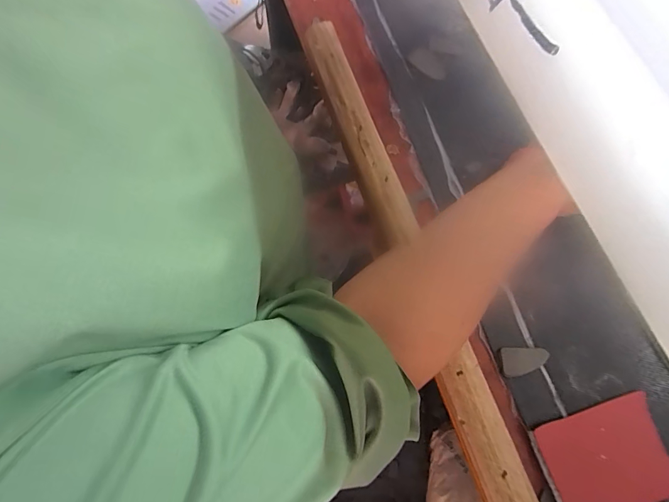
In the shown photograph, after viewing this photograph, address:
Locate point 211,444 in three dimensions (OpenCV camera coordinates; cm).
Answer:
(-4.6, 7.2, 13.1)

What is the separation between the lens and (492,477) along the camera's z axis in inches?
10.92

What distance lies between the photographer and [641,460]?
0.975 feet

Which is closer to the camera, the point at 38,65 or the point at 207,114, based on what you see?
the point at 38,65

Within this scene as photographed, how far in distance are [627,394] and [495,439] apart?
0.136 m

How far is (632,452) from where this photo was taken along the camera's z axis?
29.9cm

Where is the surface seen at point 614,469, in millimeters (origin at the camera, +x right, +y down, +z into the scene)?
(230, 180, 292)

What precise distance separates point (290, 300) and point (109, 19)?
156mm

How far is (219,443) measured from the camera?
133 millimetres

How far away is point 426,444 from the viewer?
1.156 m

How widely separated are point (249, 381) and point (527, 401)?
0.270m

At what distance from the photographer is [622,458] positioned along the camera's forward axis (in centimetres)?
29.7

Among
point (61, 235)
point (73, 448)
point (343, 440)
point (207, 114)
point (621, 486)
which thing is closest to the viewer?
point (73, 448)

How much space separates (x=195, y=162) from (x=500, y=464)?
1.006 ft

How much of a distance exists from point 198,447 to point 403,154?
0.333 metres

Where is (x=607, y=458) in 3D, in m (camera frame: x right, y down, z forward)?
(0.225, 0.172, 0.295)

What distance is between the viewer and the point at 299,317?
197 millimetres

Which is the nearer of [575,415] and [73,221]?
[73,221]

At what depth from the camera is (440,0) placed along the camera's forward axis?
447mm

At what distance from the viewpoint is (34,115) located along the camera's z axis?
139 mm

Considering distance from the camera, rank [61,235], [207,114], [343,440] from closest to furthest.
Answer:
[61,235], [343,440], [207,114]

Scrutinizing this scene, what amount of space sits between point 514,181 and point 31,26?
0.970 ft
